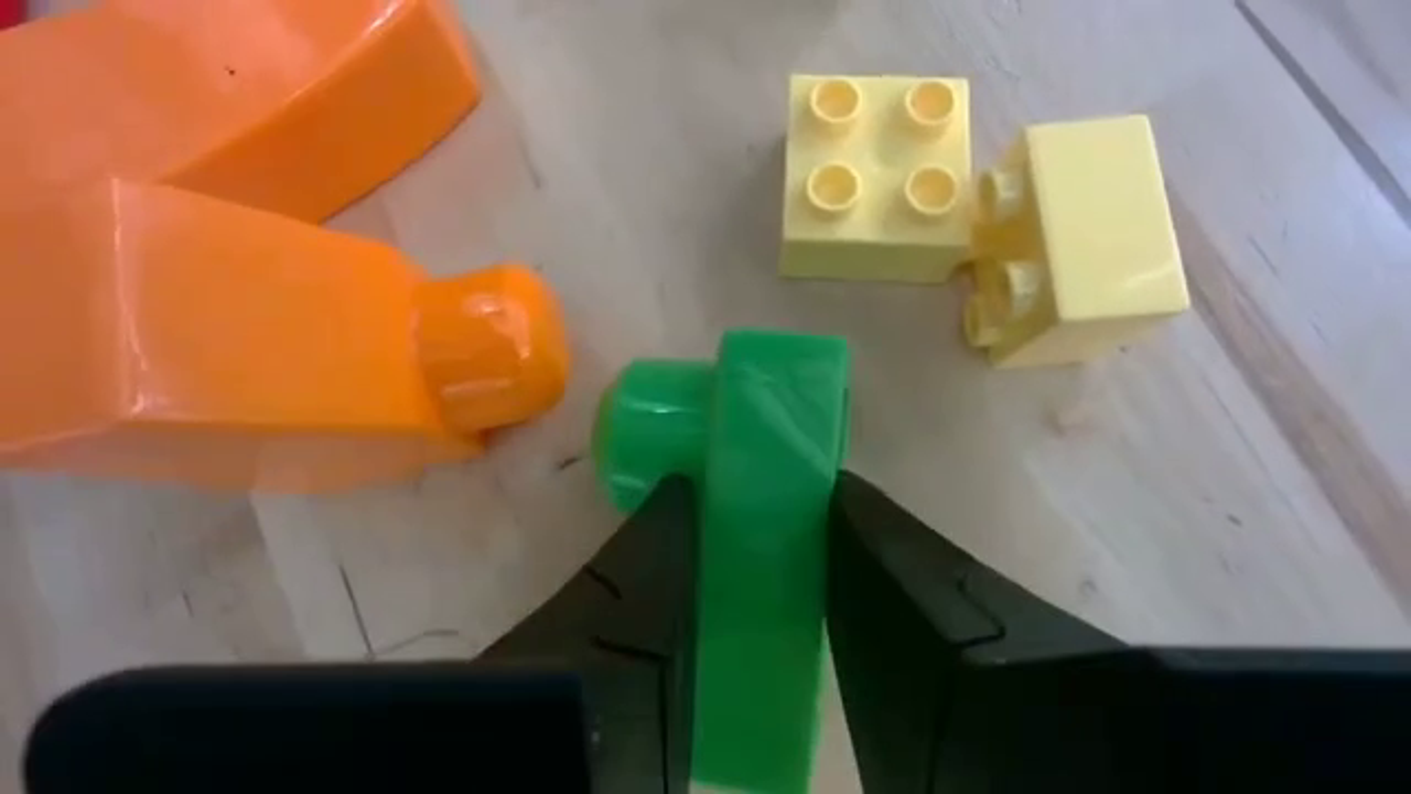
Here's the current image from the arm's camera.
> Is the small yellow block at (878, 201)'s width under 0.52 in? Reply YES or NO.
NO
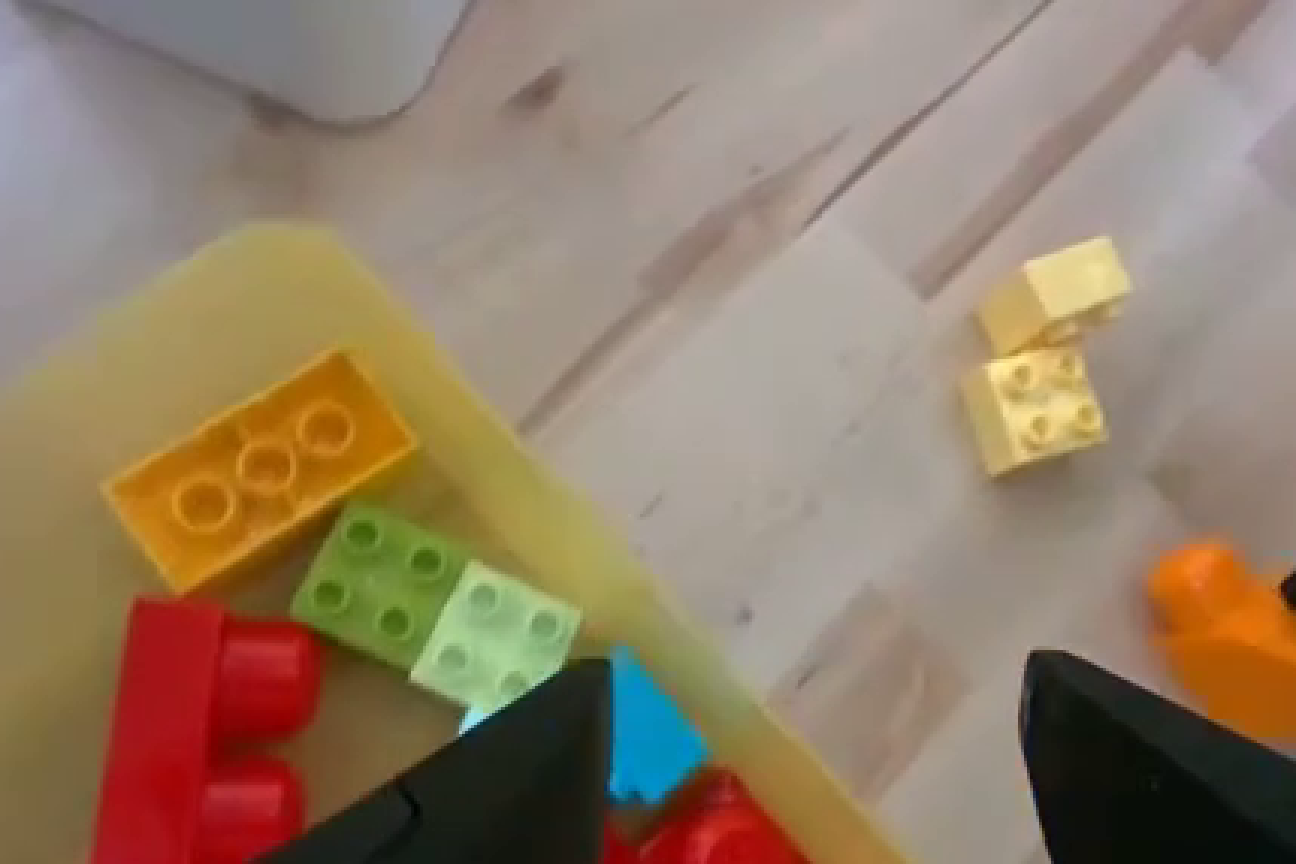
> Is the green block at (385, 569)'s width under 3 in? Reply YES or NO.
YES
